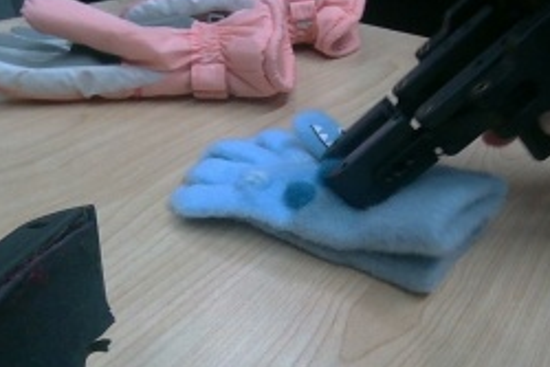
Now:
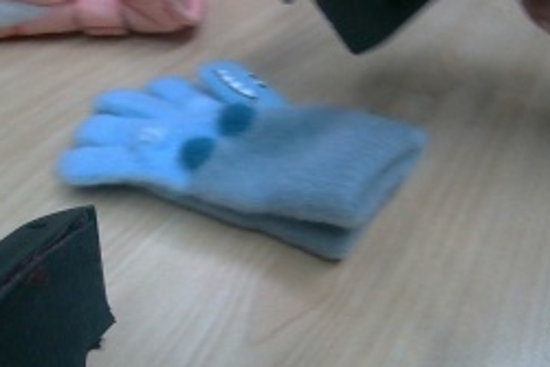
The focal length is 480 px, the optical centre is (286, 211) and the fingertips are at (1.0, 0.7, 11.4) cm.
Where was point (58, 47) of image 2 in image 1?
[169, 107]
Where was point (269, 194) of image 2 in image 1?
[362, 230]
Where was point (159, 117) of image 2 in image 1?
[263, 162]
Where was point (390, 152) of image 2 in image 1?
[472, 193]
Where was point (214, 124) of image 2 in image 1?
[312, 170]
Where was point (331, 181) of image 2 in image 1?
[418, 214]
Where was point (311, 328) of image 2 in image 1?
[401, 352]
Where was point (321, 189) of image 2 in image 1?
[409, 221]
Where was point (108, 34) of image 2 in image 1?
[214, 97]
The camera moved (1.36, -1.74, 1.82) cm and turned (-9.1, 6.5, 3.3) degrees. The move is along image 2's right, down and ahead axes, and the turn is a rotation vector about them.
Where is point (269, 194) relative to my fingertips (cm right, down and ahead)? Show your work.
In image 1: (362, 230)
Lens distortion: small
Without the rotation = (362, 230) rotated by (9.1, -6.5, -3.3) degrees = (306, 151)
Shift in y = 151 − 194 = -43 px
Pixels from centre = 151 − 211 = -60 px
Depth = (focal length × move down − pixels from centre × move ahead) / shift = (480 × (-1.74) − (-60) × 1.82) / (-43) = (-835.2 − (-109.2)) / (-43) = -726 / (-43) = 16.9 cm
Right of the camera = (x − centre x) × depth / focal length = (269 − 286) × 16.9 / 480 = -0.6 cm
Down from the camera = (y − centre y) × depth / focal length = (194 − 211) × 16.9 / 480 = -0.6 cm
From the fingertips = (right, down, depth) − fingertips = (-0.6, -0.6, 16.9) − (1.0, 0.7, 11.4) = (-1.6, -1.3, 5.5) cm
If I closed now, would that point be between the fingertips? no
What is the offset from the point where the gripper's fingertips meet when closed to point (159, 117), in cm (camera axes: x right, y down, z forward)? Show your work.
In image 1: (263, 162)
Lens distortion: small
Without the rotation = (263, 162) rotated by (9.1, -6.5, -3.3) degrees = (201, 85)
Shift in x = 201 − 159 = 42 px
Pixels from centre = 201 − 286 = -85 px
Depth = (focal length × move right − pixels from centre × move ahead) / shift = (480 × 1.36 − (-85) × 1.82) / 42 = (652.8 − (-154.7)) / 42 = 807.5 / 42 = 19.2 cm
Right of the camera = (x − centre x) × depth / focal length = (159 − 286) × 19.2 / 480 = -5.1 cm
Down from the camera = (y − centre y) × depth / focal length = (117 − 211) × 19.2 / 480 = -3.8 cm
From the fingertips = (right, down, depth) − fingertips = (-5.1, -3.8, 19.2) − (1.0, 0.7, 11.4) = (-6.1, -4.5, 7.8) cm
If I closed now, would that point be between the fingertips? no
